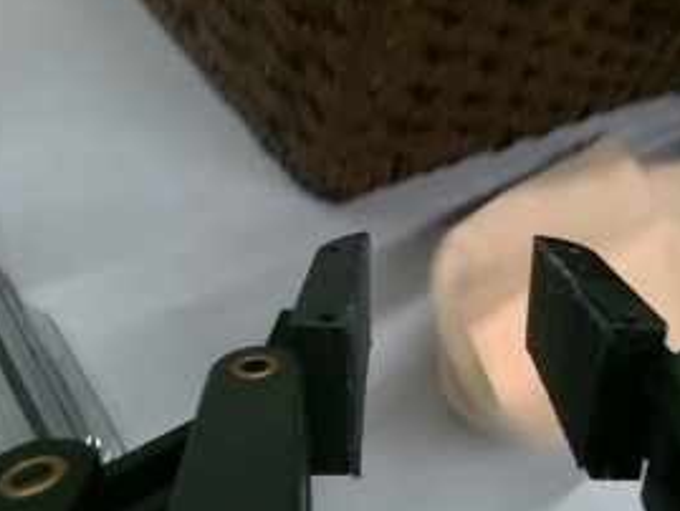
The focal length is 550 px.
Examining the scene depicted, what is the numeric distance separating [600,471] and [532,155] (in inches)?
6.44

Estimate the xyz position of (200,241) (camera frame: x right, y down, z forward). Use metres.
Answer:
(-0.036, -0.004, 0.151)

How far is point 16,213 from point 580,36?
0.182 metres

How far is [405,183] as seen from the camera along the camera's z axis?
0.186m

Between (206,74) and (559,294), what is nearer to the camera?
(559,294)

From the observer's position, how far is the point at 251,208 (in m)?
0.163

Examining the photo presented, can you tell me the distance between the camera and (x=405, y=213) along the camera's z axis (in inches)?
6.96

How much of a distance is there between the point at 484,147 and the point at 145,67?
121 mm

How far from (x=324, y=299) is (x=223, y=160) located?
0.105 m

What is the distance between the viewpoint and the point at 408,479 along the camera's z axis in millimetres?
121

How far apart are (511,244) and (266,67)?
0.294ft

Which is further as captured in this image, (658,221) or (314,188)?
(658,221)

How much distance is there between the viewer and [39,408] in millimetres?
112

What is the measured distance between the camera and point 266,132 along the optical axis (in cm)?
17.5

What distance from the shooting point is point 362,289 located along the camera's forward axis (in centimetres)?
9.0

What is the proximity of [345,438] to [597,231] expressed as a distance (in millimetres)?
150

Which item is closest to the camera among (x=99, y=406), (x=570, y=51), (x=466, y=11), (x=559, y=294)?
(x=559, y=294)

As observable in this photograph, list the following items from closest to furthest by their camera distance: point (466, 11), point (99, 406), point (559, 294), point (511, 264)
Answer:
point (559, 294)
point (99, 406)
point (466, 11)
point (511, 264)

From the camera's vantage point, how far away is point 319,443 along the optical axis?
77 mm

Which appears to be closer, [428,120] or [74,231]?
[74,231]

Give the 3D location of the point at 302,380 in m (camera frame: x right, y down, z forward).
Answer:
(-0.005, 0.016, 0.069)

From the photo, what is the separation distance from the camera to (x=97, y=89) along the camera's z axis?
180mm

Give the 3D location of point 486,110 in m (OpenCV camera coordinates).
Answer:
(0.051, -0.050, 0.185)
